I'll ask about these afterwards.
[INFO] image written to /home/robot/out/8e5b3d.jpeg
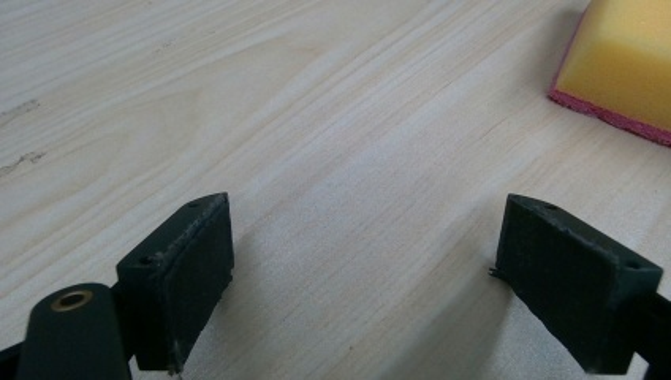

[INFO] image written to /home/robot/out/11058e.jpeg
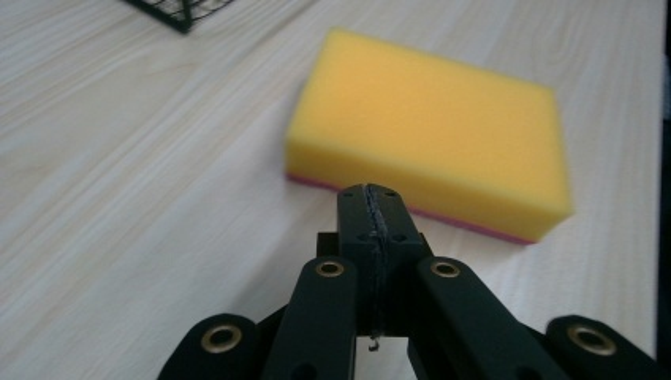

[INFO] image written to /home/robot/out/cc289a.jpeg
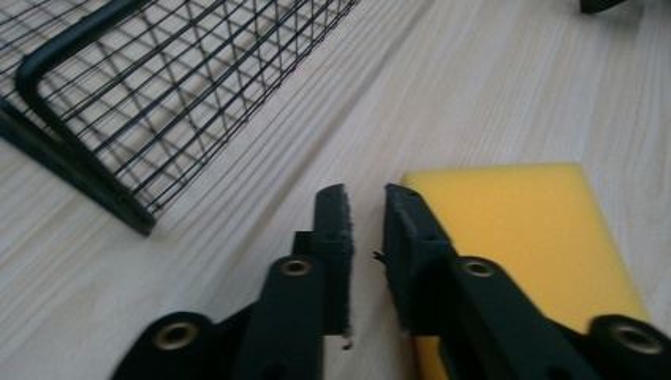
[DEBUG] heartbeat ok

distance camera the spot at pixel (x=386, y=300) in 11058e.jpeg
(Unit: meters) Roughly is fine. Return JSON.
{"value_m": 0.08}
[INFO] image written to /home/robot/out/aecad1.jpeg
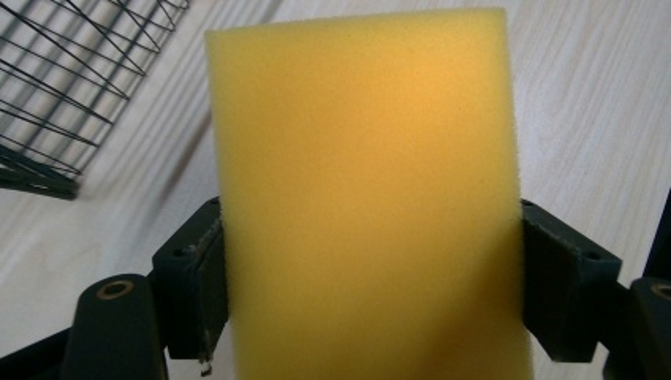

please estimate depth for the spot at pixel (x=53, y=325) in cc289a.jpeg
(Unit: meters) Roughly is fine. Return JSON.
{"value_m": 0.12}
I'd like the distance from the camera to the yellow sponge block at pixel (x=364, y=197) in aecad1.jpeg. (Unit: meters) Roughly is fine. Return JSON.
{"value_m": 0.07}
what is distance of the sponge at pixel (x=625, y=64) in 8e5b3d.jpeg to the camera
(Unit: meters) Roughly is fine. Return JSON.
{"value_m": 0.11}
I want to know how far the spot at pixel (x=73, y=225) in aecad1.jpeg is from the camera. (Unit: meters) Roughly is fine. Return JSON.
{"value_m": 0.15}
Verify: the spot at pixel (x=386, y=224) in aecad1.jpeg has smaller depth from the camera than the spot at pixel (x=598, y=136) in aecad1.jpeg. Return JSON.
{"value": true}
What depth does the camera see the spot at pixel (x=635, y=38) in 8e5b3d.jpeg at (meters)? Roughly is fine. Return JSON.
{"value_m": 0.11}
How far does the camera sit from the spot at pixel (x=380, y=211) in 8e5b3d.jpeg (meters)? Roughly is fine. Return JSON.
{"value_m": 0.11}
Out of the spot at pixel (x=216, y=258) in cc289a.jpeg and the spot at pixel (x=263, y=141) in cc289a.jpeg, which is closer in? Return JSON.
{"value": "spot at pixel (x=216, y=258) in cc289a.jpeg"}
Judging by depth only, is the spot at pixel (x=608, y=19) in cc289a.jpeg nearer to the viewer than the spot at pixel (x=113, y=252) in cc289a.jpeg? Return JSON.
{"value": false}
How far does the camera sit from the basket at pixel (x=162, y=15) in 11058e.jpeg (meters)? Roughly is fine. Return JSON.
{"value_m": 0.19}
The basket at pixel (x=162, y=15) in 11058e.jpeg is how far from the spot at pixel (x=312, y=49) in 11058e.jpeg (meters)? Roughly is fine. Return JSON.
{"value_m": 0.09}
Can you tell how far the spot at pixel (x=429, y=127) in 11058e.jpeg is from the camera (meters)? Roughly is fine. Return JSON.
{"value_m": 0.14}
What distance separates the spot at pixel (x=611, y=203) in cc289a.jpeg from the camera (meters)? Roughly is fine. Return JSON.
{"value_m": 0.16}
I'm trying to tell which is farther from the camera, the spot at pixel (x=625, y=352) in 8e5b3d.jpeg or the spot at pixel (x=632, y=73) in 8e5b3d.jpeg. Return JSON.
{"value": "spot at pixel (x=632, y=73) in 8e5b3d.jpeg"}
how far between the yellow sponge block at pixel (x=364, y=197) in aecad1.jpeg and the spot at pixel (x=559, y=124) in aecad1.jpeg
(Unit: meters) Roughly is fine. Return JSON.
{"value_m": 0.15}
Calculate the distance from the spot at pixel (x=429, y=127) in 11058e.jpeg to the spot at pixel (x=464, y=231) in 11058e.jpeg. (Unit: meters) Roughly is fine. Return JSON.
{"value_m": 0.05}
